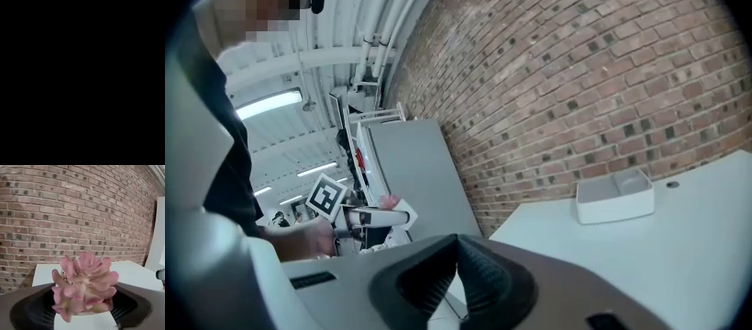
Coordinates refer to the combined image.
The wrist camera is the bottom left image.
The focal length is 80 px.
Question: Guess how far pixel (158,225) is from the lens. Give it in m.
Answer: Its depth is about 1.128 m.

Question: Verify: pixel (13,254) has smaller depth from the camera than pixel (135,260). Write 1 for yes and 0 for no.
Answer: 1

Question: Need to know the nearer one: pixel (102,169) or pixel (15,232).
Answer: Pixel (15,232), I think.

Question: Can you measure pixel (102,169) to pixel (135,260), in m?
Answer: ~1.390 m

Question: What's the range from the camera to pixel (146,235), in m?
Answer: It's roughly 1.231 m from the lens.

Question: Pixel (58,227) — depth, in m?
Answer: Estimated at 0.660 m.

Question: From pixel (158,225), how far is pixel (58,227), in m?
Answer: Looks like 1.636 m.

